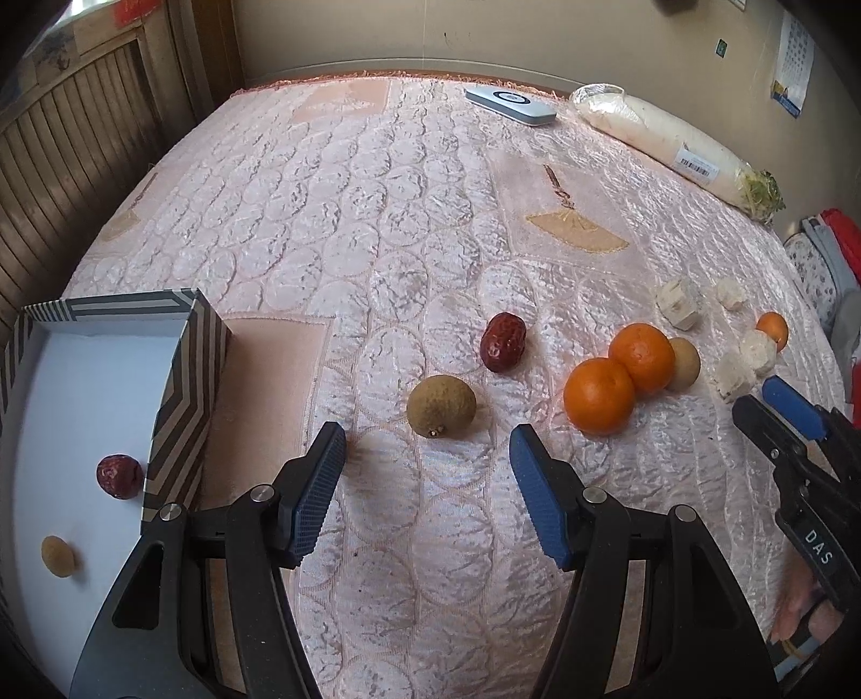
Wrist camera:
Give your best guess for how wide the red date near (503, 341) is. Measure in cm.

Approximately 1.9 centimeters

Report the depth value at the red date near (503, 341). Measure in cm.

Approximately 13.4 centimeters

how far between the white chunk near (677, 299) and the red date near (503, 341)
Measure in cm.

Approximately 12.1 centimeters

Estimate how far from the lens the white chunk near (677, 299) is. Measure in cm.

Approximately 15.3 centimeters

